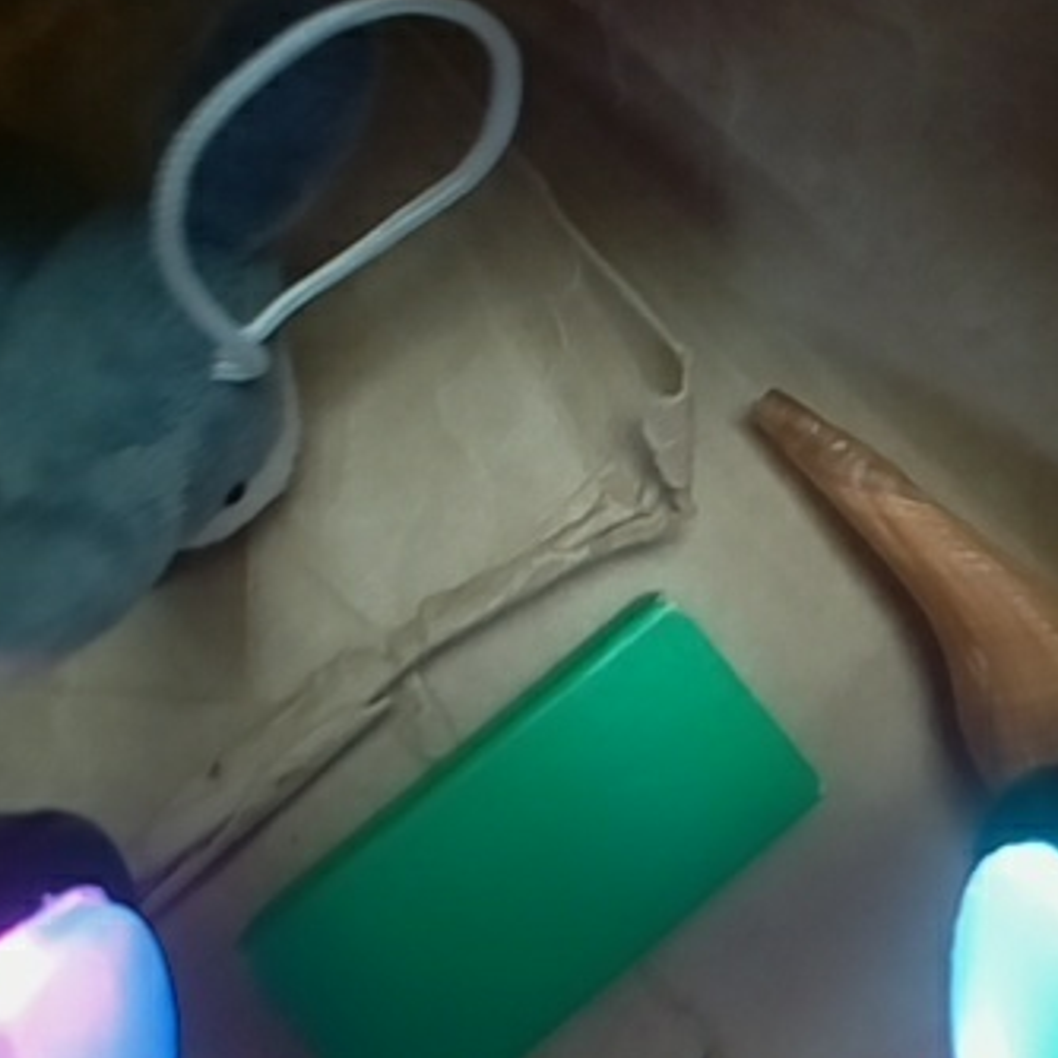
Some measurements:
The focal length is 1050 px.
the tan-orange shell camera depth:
0.114 m
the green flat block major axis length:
0.061 m
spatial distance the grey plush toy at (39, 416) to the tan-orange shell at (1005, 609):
0.101 m
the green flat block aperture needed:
0.030 m
